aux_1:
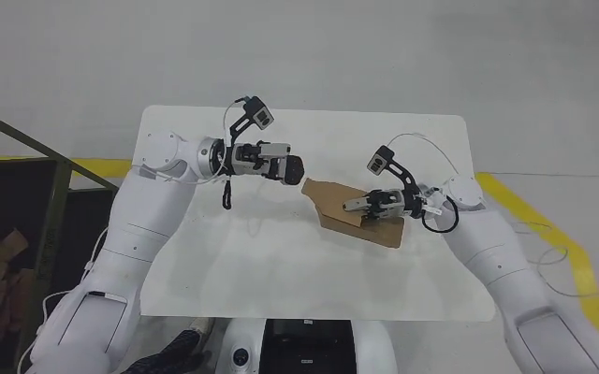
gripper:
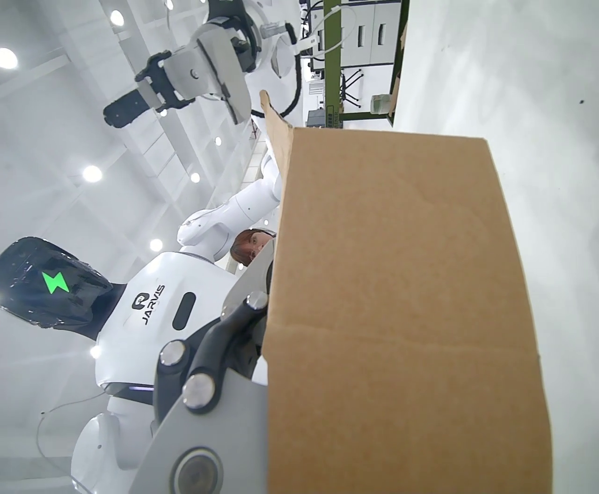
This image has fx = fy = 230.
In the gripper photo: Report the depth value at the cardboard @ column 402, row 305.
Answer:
0.06 m
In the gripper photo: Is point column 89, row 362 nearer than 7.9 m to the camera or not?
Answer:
yes
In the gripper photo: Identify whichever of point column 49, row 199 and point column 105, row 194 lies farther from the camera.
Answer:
point column 105, row 194
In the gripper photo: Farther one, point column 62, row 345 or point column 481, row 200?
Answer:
point column 62, row 345
